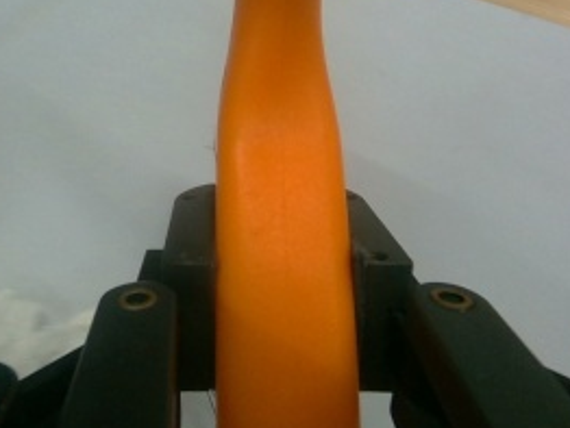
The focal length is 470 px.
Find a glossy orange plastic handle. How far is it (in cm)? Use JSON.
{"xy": [286, 387], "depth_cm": 7.2}
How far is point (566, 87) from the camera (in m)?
0.205
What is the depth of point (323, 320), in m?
0.075
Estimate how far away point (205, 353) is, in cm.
7.8
